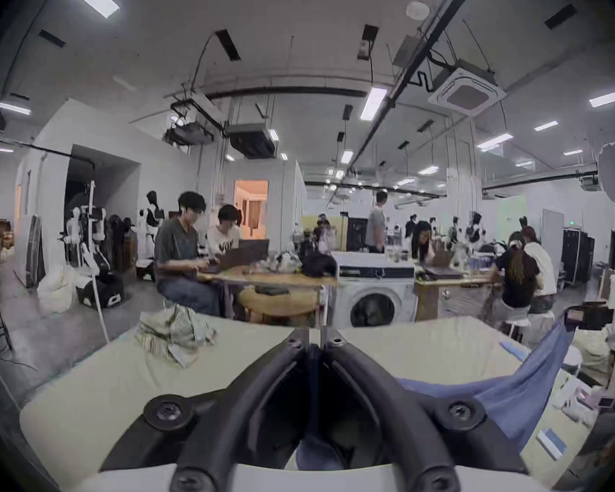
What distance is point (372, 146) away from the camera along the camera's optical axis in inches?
310.79

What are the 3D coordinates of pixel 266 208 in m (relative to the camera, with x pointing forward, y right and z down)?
(6.170, -1.290, -1.155)

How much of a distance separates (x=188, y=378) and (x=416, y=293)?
149.9cm

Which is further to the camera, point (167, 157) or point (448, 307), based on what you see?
point (167, 157)

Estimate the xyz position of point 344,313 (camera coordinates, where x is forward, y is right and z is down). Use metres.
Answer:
(1.402, 0.268, 0.490)

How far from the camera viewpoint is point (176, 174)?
181.99 inches

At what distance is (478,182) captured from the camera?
4.892 m

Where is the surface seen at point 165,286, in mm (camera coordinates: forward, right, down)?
(1344, -1128, 326)

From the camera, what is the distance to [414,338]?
0.886 m

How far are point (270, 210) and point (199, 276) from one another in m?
5.069

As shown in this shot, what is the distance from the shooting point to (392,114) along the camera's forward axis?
5.777m

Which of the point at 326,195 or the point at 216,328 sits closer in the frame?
the point at 216,328

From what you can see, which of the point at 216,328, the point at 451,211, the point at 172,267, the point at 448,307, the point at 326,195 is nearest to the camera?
the point at 216,328

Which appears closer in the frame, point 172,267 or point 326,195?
point 172,267

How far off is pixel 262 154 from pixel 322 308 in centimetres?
544.6

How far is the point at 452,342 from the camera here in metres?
0.784

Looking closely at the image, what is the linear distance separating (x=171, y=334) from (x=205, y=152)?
6.153 m

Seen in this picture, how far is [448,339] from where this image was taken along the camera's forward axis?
0.812 m

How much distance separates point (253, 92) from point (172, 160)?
9.561 ft

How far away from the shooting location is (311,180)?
7901 mm

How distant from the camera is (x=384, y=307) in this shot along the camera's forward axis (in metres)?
1.427

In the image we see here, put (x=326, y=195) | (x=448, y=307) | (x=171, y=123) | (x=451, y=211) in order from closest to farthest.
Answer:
(x=448, y=307)
(x=171, y=123)
(x=451, y=211)
(x=326, y=195)

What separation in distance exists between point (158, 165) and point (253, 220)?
3328mm
